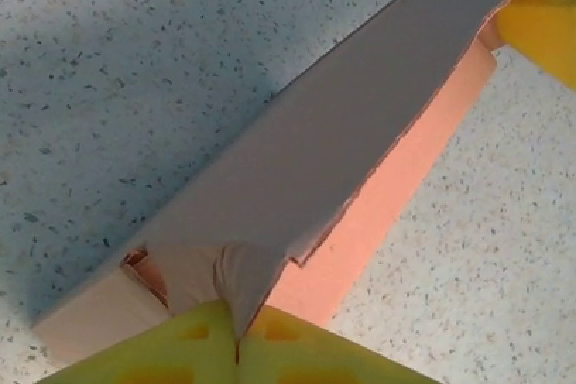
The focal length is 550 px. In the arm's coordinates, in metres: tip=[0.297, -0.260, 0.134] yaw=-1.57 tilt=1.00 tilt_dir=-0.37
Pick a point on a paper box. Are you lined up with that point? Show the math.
Paper box: pixel (244, 281)
Where the gripper would land if it went straight down: (67, 356)
Error right in the picture: about -0.004 m
Error up in the picture: about 0.007 m
Picture right, in the arm's axes = (cos(yaw), sin(yaw)) = (cos(-1.57), sin(-1.57)) = (0.001, -1.000)
Picture up, in the arm's axes = (-sin(yaw), cos(yaw)) = (1.000, 0.001)
Move = error right * picture right + error up * picture up = -0.004 * (0.001, -1.000) + 0.007 * (1.000, 0.001) = (0.007, 0.004) m
Target = tip + move = (0.297, -0.260) + (0.007, 0.004) = (0.304, -0.256) m
Length of the move = sqrt(0.007^2 + 0.004^2) = 0.008 m
Lined up (within 0.02 m)? 0.008 < 0.02, so yes
